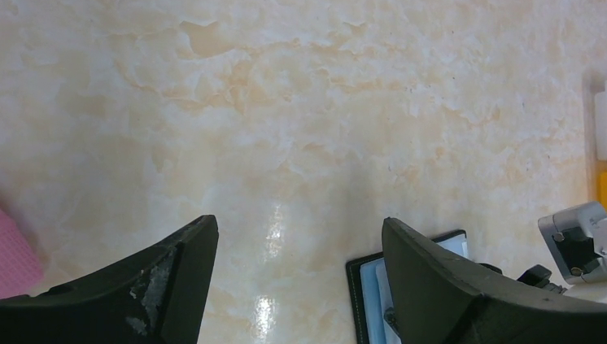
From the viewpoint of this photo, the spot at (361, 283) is 31.9 cm away.
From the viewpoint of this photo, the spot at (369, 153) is 34.0 cm away.
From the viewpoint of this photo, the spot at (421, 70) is 37.9 cm away.
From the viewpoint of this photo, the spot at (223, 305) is 26.6 cm away.
